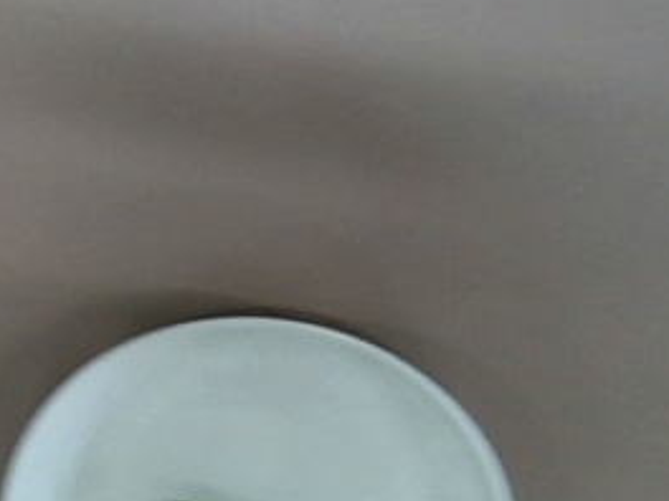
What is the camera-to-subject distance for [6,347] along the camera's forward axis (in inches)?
15.07

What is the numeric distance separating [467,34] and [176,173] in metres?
0.116

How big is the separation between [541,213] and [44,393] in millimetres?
206

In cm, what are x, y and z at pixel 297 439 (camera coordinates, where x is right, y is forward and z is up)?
(-1.5, 39.3, -7.5)

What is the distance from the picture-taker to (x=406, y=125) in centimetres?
36.3

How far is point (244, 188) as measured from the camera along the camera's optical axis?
36.8 cm

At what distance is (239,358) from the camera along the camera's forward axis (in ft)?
1.249

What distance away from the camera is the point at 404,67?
0.357 metres

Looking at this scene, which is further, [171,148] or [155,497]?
[155,497]

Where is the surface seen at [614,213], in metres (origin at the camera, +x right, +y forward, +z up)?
(0.100, 0.375, 0.014)

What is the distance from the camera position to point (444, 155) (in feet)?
1.204

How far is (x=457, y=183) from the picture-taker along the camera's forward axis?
370 mm

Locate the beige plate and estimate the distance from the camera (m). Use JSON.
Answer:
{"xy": [254, 401], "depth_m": 0.387}

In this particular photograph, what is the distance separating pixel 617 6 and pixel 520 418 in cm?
15.8

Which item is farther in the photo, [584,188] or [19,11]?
[584,188]

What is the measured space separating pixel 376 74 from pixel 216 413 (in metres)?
0.145

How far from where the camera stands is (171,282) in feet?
1.236

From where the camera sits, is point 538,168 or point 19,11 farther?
point 538,168
